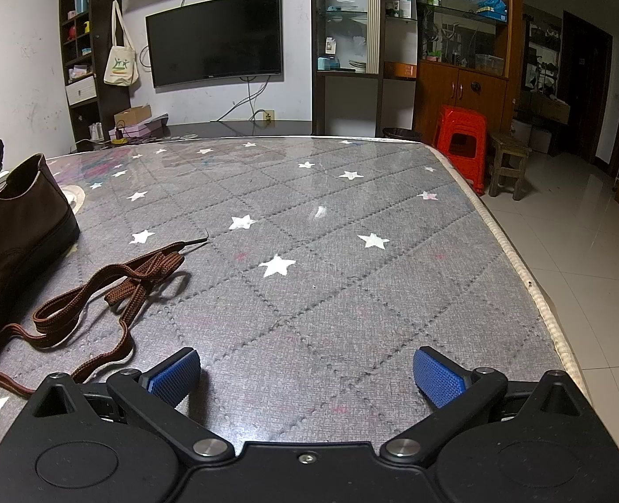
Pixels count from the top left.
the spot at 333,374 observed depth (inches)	6
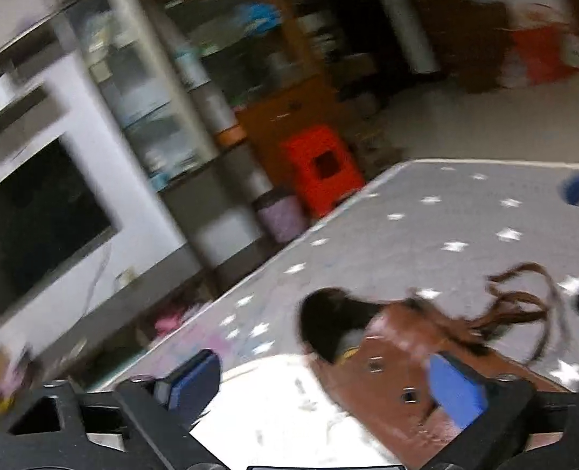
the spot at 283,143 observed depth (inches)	94
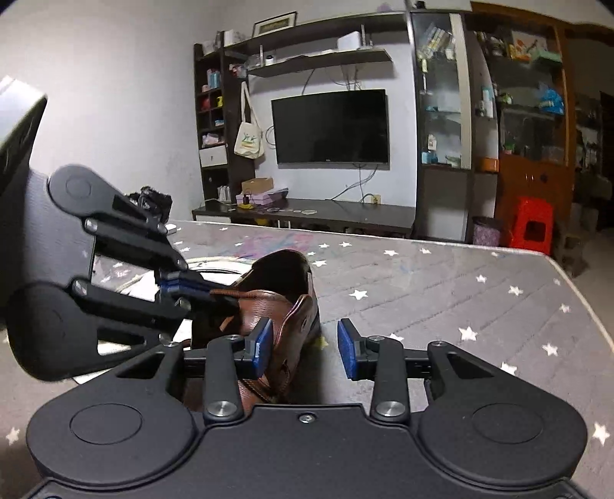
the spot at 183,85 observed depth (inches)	82
